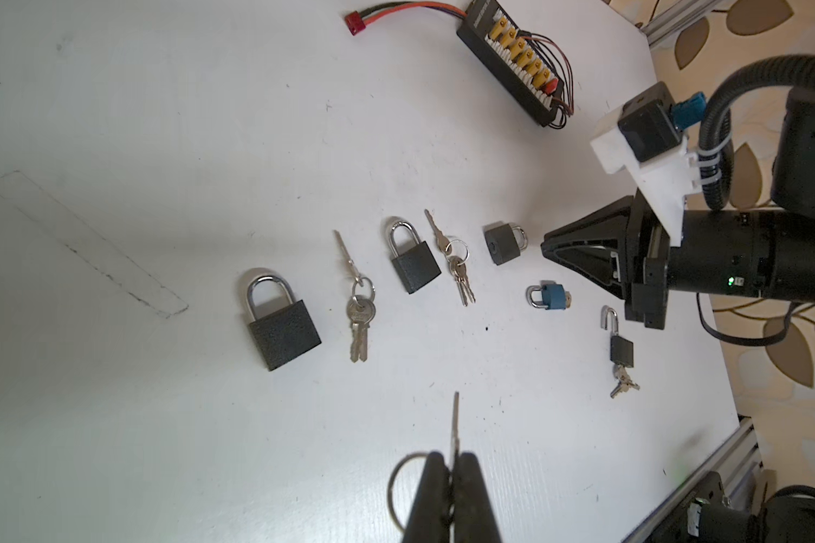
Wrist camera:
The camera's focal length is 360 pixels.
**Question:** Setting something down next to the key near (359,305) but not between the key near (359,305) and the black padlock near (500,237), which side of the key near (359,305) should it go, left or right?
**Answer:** Left

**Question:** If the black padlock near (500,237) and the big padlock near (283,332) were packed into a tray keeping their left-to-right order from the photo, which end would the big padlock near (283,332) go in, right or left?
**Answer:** Left

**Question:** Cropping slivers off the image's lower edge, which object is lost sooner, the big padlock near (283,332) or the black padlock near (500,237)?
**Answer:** The big padlock

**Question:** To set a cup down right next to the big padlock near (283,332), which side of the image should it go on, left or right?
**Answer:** Left

